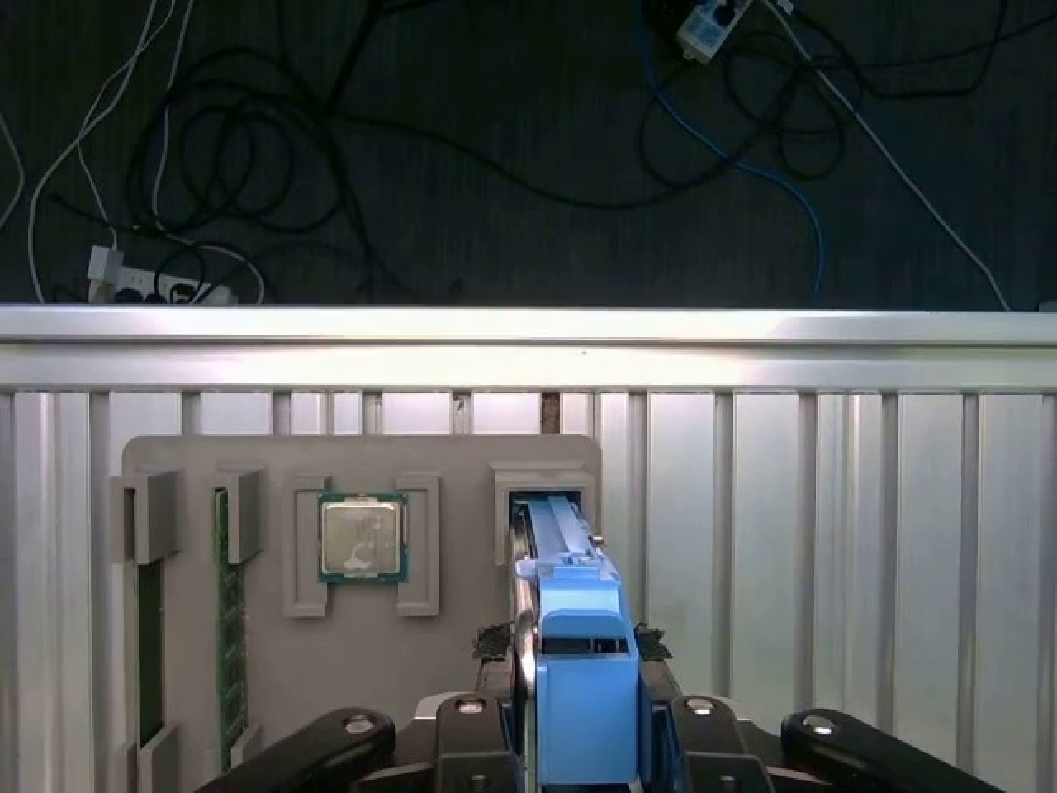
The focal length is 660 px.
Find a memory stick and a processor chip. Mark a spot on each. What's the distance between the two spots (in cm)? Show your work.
Memory stick: at (232, 612), depth: about 26.5 cm
Processor chip: at (362, 537), depth: about 27.1 cm
Gap in the image plane: about 6.0 cm
Depth gap = 27.1 - 26.5 = 0.6 cm
Total distance = sqrt(gap in the image plane^2 + depth gap^2) = sqrt(6.0^2 + 0.6^2) = 6.0 cm
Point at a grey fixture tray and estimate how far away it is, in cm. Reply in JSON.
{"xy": [430, 663], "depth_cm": 28.5}
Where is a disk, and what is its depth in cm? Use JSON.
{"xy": [568, 663], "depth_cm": 13.0}
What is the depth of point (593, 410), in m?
0.297
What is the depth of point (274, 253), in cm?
109.2
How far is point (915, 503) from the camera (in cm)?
30.4
